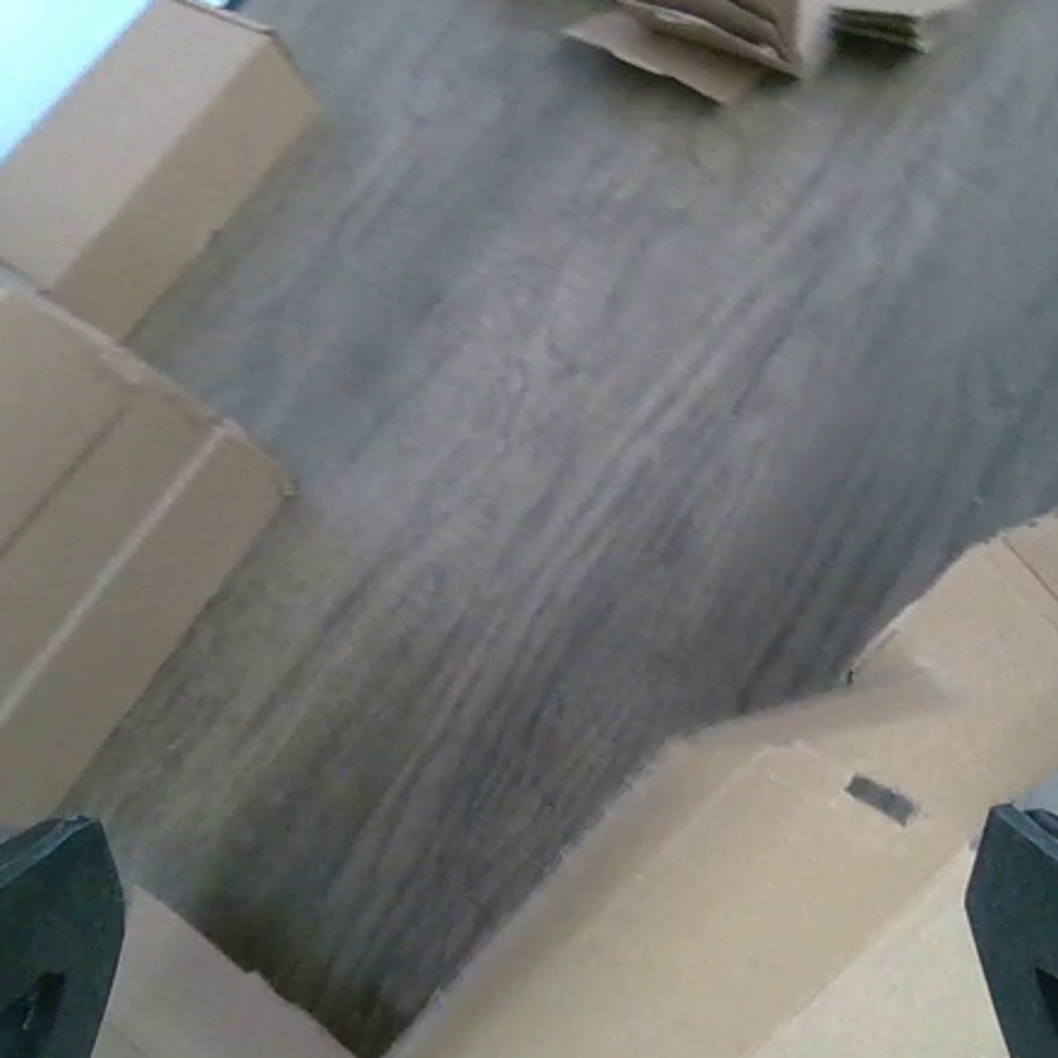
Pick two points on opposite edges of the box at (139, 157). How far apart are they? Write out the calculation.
Real size ≈ 10.3 cm
Edge pixels: (66, 94), (218, 227)
Size in the image = sqrt((218 - 66)^2 + (227 - 94)^2) = 202 px
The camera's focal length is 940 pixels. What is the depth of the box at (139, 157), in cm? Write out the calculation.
Distance = focal length * real size / size in the image = 940 * 10.3 / 202 = 47.9 cm
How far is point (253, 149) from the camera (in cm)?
50.1
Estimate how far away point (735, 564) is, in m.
0.37
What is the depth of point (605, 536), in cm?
39.1
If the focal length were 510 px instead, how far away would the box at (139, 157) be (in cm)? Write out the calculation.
Distance = focal length * real size / size in the image = 510 * 10.3 / 202 = 26.0 cm
